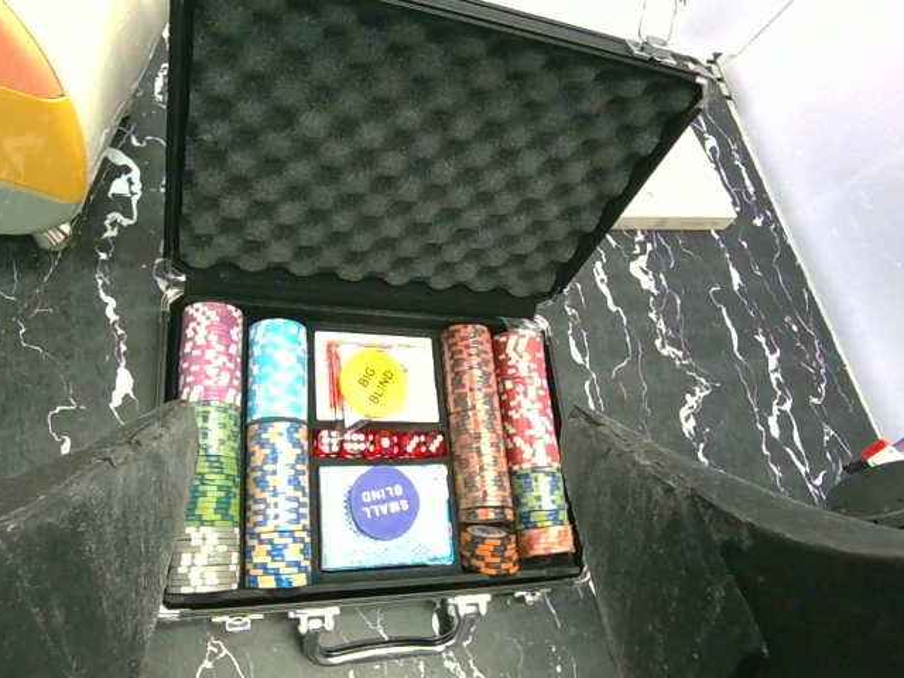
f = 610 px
I'm wondering whether the yellow button near (370, 373) is less wide than 10 centimeters.
Answer:
yep
what depth is the yellow button near (370, 373) at
Tell me briefly.
Answer:
Relative to the camera, the yellow button near (370, 373) sits at a depth of 42.8 centimeters.
Could you estimate how far the case near (417, 144) is from the camera? Tell me briefly.
Answer:
The distance from the camera to the case near (417, 144) is 36.1 centimeters.
What's the 3D distance the case near (417, 144) to the yellow button near (370, 373)? Tell me briefly.
Answer:
The Euclidean distance from the case near (417, 144) to the yellow button near (370, 373) measures 15.6 centimeters.
